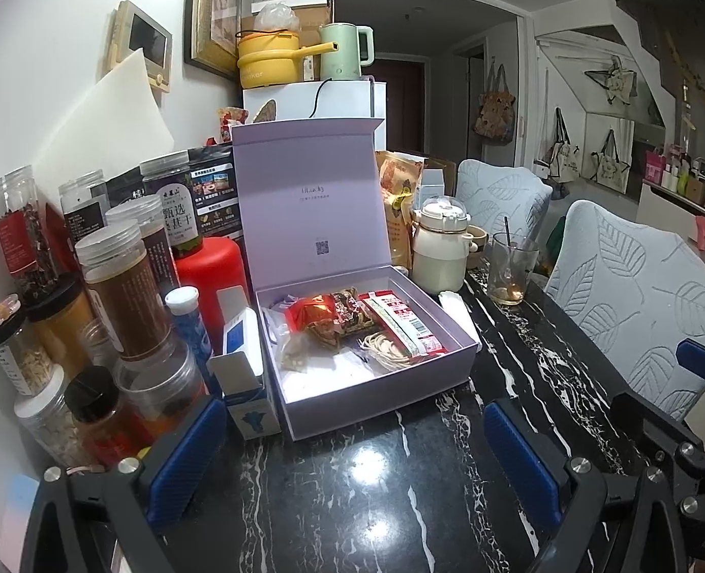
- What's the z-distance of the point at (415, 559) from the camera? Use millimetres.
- Estimated at 174 mm.
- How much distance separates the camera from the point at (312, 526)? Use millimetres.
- Somewhere near 203 mm.
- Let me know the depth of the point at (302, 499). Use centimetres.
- That's 22.7 cm.
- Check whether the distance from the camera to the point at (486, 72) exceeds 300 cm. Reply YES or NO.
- NO.
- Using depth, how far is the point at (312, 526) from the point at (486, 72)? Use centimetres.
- Just about 286.5 cm.
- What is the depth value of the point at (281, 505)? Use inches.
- About 8.7 in.
